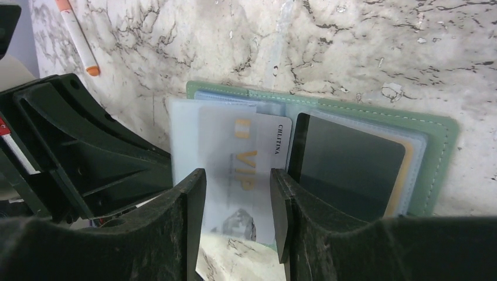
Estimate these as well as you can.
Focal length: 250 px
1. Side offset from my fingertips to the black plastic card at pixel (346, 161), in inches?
Roughly 2.1in right for the black plastic card at pixel (346, 161).
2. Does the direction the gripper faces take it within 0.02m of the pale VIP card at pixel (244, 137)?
Yes.
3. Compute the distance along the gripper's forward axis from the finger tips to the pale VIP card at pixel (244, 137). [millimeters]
The pale VIP card at pixel (244, 137) is 21mm ahead.
